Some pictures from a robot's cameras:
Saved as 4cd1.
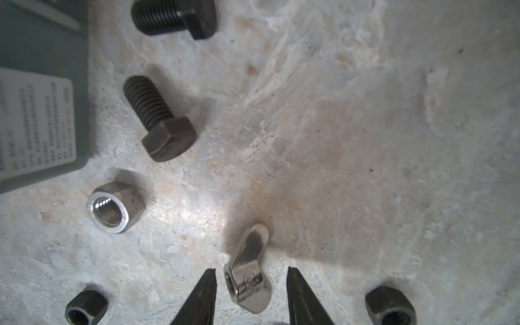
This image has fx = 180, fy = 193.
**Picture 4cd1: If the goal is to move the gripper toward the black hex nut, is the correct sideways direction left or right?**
left

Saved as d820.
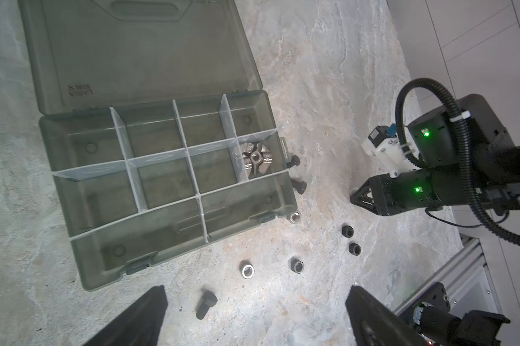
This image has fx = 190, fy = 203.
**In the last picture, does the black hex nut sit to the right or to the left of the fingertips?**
right

